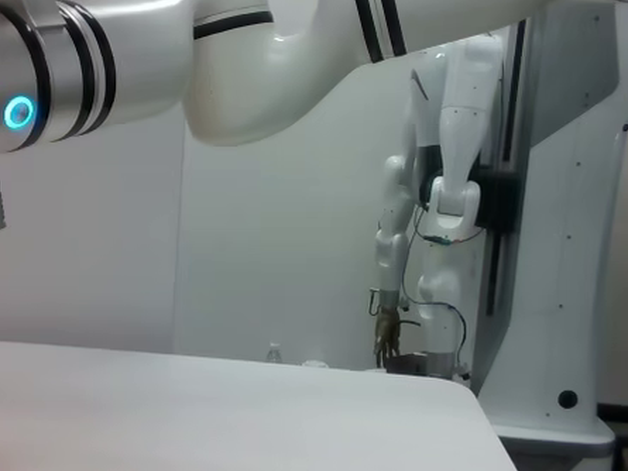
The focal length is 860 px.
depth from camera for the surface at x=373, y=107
About 9.1 feet from the camera.
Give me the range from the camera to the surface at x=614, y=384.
It's about 9.9 feet away.
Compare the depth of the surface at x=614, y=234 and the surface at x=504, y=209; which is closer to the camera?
The surface at x=504, y=209 is closer.
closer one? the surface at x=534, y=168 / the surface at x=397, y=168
The surface at x=534, y=168, by the look of it.
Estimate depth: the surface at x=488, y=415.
6.7 feet from the camera.
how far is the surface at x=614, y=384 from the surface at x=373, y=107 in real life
~4.1 feet
